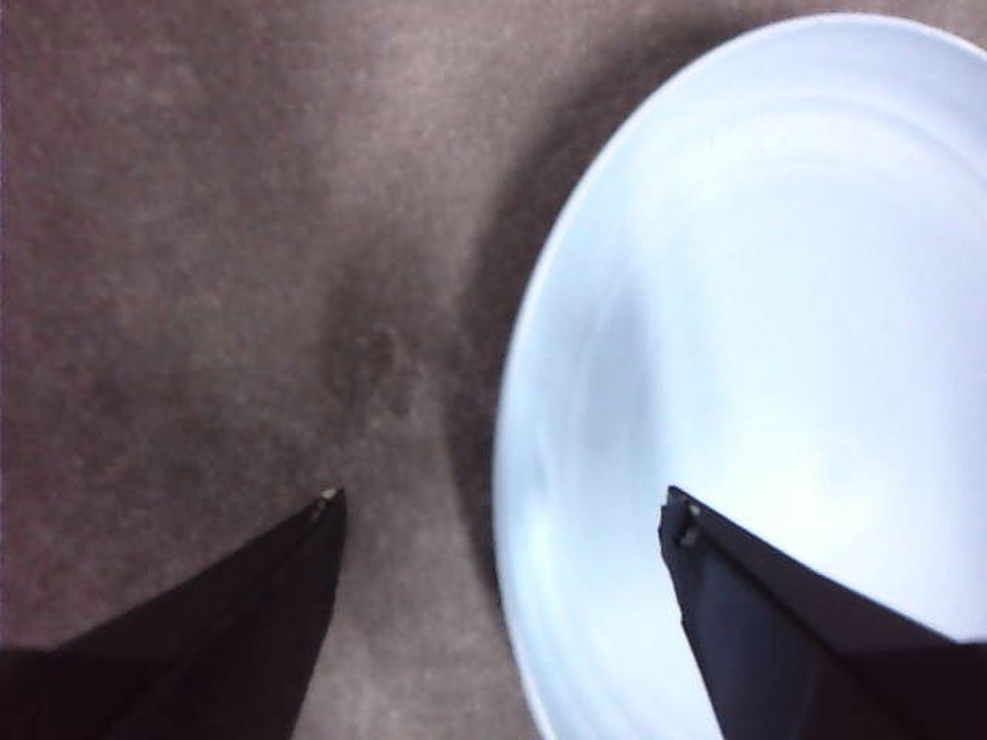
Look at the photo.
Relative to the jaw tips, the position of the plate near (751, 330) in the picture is higher.
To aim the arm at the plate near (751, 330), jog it 59 millimetres right and 22 millimetres up.
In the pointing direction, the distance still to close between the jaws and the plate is 47 millimetres.
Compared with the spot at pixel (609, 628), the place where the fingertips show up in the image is higher.
